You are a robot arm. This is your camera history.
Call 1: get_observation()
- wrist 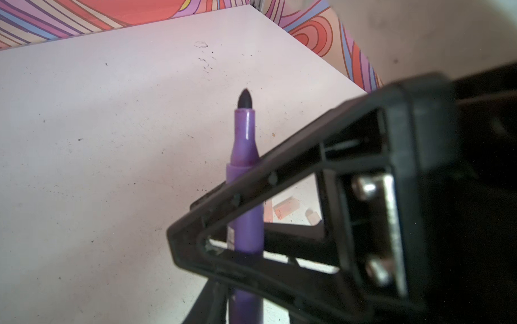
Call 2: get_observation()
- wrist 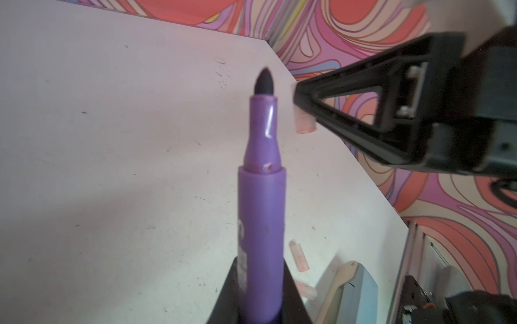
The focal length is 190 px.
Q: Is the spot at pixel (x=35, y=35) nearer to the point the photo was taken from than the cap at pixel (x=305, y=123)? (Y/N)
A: N.
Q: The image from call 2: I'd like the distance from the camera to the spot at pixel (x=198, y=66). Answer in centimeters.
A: 40.5cm.
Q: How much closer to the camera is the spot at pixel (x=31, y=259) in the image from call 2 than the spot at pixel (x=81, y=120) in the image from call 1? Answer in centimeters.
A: 11.3cm.
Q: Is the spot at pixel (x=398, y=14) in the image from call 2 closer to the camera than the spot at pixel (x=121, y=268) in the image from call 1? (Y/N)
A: N.
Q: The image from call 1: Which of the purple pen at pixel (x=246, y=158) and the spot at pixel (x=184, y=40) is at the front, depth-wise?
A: The purple pen at pixel (x=246, y=158).
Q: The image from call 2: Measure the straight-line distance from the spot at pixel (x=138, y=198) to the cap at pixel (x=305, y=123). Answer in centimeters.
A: 20.8cm.
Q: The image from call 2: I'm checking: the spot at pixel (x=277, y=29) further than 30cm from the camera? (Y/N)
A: Y.
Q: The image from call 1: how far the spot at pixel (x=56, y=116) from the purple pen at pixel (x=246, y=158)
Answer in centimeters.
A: 34.5cm.
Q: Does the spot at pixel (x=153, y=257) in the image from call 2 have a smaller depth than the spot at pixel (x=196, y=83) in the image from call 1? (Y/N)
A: Y.
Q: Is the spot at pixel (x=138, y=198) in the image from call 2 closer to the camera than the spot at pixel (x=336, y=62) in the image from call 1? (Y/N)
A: Y.
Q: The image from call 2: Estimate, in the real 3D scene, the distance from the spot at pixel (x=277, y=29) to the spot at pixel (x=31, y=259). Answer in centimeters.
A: 78.8cm.
